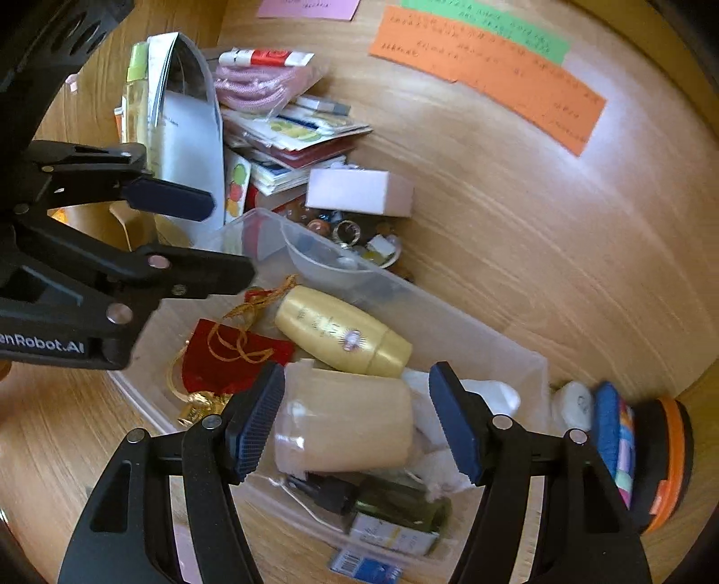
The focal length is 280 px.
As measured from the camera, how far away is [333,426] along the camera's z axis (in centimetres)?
11.9

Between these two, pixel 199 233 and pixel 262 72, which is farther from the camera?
pixel 199 233

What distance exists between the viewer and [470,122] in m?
0.185

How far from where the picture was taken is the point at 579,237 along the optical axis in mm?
181

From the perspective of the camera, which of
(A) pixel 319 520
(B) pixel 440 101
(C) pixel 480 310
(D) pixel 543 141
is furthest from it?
(C) pixel 480 310

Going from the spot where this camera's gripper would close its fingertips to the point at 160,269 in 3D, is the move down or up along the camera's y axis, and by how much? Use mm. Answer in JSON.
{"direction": "up", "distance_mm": 46}

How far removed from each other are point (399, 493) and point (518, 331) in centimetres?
21.6

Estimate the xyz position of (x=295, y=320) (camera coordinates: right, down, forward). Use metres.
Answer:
(-0.044, 0.017, 0.202)

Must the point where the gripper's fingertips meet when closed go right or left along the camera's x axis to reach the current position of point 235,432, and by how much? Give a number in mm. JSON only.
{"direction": "left", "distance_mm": 36}

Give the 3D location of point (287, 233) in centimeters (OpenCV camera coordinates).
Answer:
(-5.3, -5.1, 20.9)

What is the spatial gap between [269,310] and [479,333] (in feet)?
0.528

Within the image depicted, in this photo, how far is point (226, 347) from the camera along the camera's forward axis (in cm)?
18.0

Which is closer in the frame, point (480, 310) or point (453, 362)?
point (453, 362)

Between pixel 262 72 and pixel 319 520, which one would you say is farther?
pixel 262 72

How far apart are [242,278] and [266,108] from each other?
0.159 metres

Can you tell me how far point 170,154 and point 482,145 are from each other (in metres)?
0.309

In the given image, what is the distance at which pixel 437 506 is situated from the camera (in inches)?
4.61

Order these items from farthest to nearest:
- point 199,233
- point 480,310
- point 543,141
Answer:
point 480,310 > point 199,233 > point 543,141

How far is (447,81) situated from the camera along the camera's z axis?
6.77 inches

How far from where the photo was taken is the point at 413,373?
198 mm

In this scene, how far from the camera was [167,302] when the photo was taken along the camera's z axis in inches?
8.09

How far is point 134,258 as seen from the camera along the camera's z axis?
2.49 inches

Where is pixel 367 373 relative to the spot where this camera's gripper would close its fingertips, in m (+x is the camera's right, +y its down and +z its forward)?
(0.007, 0.017, 0.065)

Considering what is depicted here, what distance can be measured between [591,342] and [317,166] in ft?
1.071

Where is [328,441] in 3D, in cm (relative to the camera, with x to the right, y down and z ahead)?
(-1.3, 6.7, 11.6)

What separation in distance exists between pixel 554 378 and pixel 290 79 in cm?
40.6

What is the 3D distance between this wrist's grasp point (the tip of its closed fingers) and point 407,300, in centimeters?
8.2
